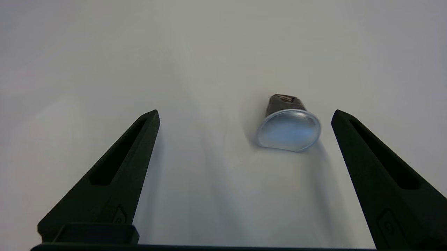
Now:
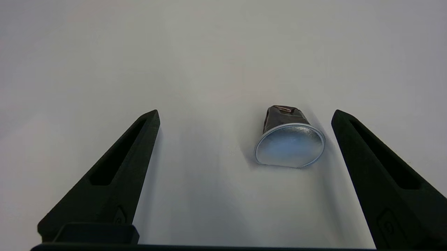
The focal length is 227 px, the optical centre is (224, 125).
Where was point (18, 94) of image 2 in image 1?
[37, 80]
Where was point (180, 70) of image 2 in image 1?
[183, 61]
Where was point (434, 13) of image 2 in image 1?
[429, 12]
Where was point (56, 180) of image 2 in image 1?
[71, 156]
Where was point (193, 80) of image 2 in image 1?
[196, 70]
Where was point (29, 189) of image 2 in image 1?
[48, 162]
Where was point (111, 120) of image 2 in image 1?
[120, 105]
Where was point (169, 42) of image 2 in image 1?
[174, 35]
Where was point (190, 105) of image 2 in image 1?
[192, 93]
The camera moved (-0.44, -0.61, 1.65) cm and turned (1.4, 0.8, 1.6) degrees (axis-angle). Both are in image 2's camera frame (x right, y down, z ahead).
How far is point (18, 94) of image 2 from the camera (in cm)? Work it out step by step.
Match in image 1: (37, 80)
Lens distortion: small
Corrected for the turn = (37, 80) rotated by (-1.4, -0.8, -1.6) degrees = (31, 91)
Disparity in x = 31 - 18 = 13 px
Pixels from centre = 31 - 224 = -193 px
Depth = (focal length * move right - pixels from centre * move ahead) / disparity = (227 * (-0.44) - (-193) * 1.65) / 13 = (-99.88 - (-318.45)) / 13 = 218.57 / 13 = 16.8 cm
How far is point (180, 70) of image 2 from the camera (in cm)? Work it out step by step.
Match in image 1: (183, 61)
Lens distortion: small
Corrected for the turn = (183, 61) rotated by (-1.4, -0.8, -1.6) degrees = (178, 68)
Disparity in x = 178 - 180 = -2 px, too small to triangulate
Depth by eye ~ 19.3 cm
